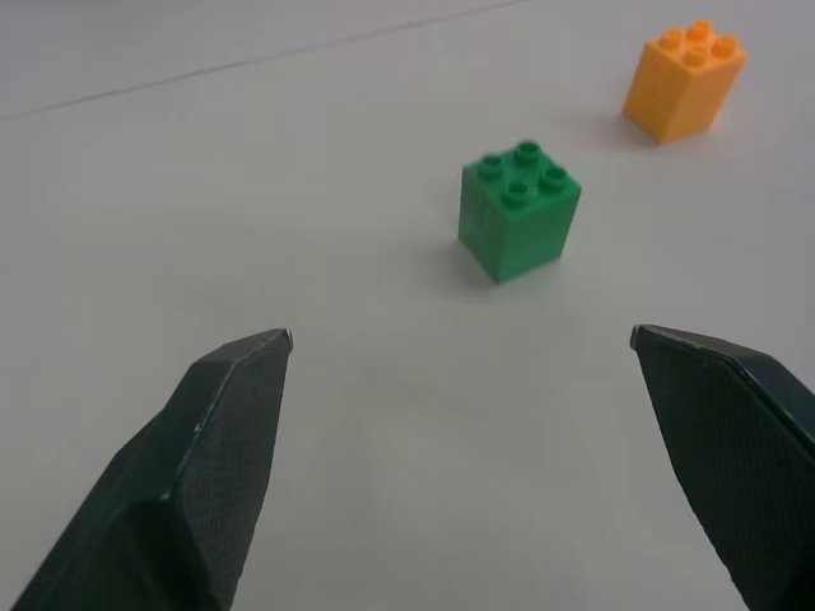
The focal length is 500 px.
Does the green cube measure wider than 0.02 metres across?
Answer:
Yes.
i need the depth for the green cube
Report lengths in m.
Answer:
0.166
